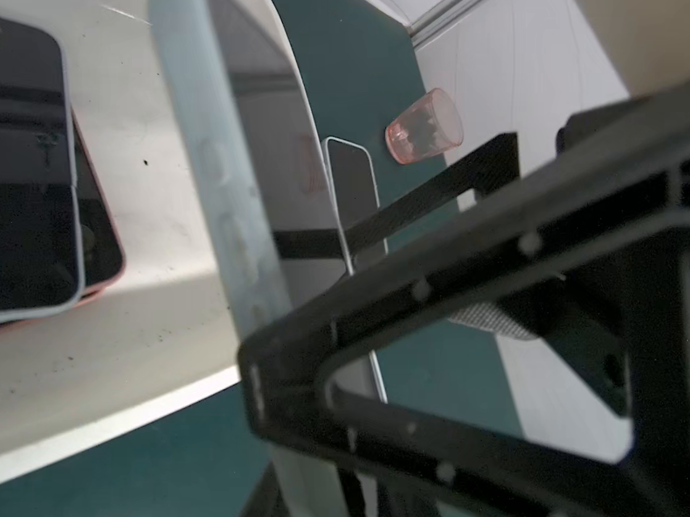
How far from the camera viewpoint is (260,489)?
81mm

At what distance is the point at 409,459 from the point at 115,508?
9.05 inches

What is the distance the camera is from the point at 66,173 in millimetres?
209

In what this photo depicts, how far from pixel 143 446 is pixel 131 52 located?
249 millimetres

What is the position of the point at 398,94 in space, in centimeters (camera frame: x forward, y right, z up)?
(60.2, 8.0, 22.9)

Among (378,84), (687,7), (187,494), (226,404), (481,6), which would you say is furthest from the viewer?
(481,6)

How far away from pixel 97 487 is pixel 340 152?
0.344 metres

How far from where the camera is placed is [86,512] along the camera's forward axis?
0.723ft

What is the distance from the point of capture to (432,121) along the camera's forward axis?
1.607ft

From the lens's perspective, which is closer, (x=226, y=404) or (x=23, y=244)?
(x=23, y=244)

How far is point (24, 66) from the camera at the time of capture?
0.205 metres

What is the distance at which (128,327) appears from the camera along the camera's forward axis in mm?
251

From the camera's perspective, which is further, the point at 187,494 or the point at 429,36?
the point at 429,36

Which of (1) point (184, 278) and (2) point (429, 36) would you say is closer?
(1) point (184, 278)

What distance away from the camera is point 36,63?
209 millimetres

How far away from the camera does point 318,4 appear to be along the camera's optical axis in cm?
50.1

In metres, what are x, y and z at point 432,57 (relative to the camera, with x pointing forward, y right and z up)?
(0.694, 0.149, 0.324)

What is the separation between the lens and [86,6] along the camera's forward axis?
27.2 cm

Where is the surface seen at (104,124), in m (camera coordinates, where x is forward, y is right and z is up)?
(0.265, -0.157, 0.082)

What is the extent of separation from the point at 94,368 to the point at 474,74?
2.119 ft

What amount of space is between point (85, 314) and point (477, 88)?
62.5 cm

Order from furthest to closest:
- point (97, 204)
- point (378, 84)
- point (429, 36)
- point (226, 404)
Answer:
point (429, 36) → point (378, 84) → point (226, 404) → point (97, 204)

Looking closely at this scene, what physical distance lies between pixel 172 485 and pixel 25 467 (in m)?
0.126
